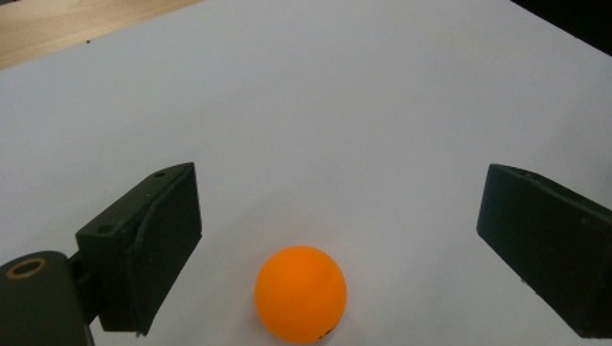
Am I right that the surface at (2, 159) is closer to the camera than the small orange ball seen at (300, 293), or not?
No

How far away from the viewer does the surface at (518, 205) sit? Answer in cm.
About 8.4 centimeters

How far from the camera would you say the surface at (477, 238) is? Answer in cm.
About 19.1 centimeters

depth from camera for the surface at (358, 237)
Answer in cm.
About 17.8 centimeters

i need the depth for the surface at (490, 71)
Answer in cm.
About 28.1 centimeters

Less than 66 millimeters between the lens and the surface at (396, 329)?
No

